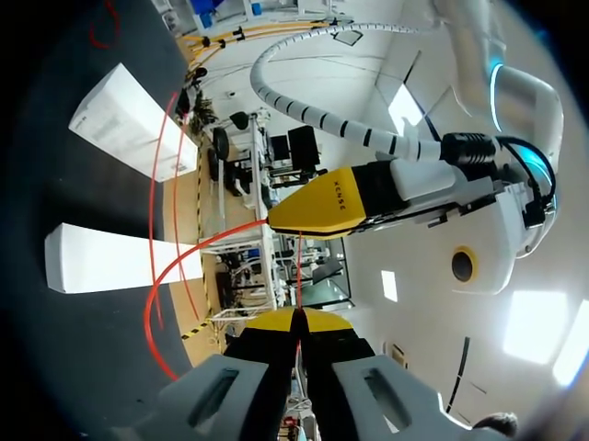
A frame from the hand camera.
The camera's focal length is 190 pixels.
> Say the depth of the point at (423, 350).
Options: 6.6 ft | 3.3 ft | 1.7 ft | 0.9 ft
6.6 ft
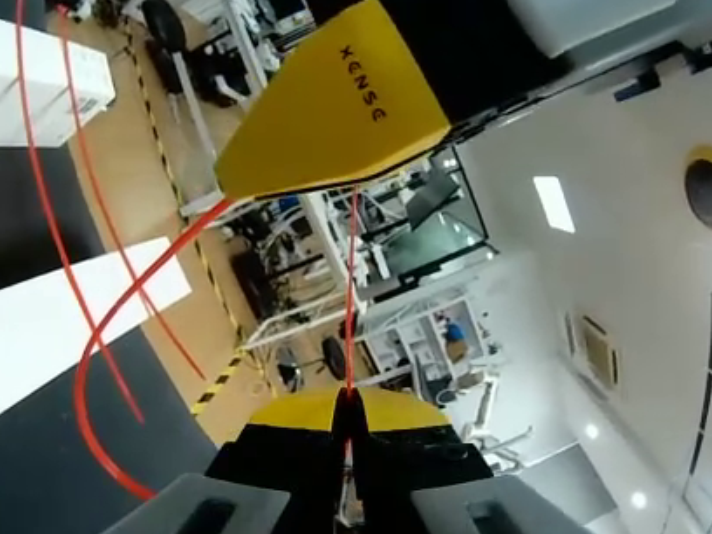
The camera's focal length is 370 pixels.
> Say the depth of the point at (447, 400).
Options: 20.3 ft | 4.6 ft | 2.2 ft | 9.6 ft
9.6 ft
